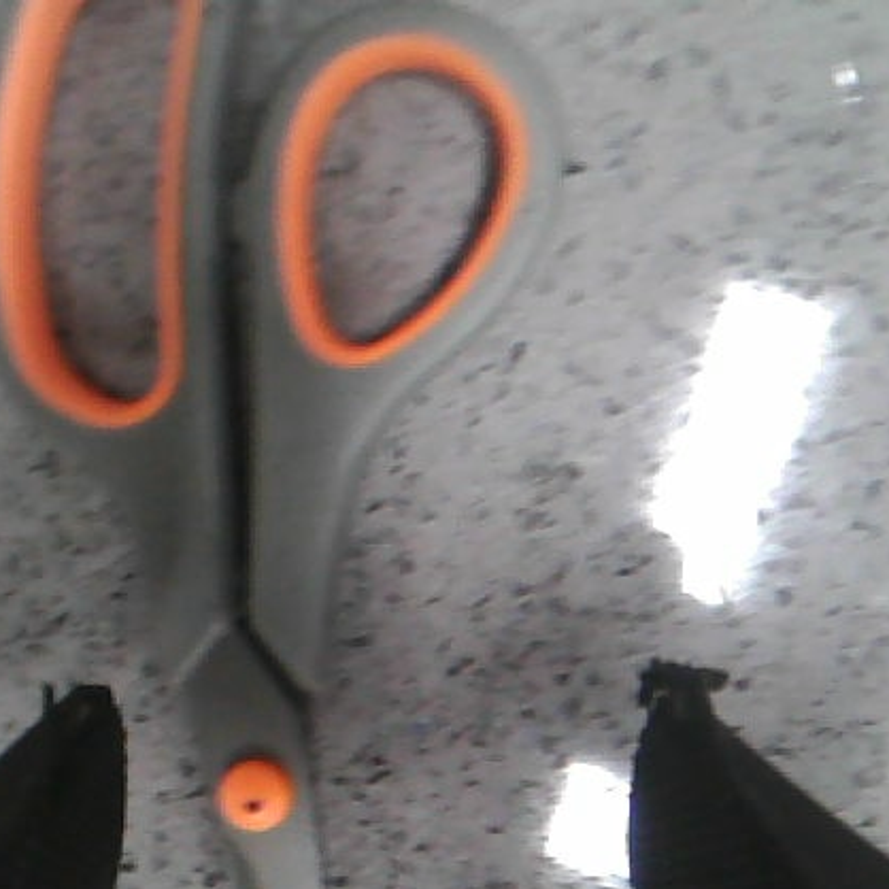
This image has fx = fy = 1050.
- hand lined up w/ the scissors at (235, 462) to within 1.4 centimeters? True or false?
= false
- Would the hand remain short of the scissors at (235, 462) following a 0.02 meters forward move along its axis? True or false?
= true
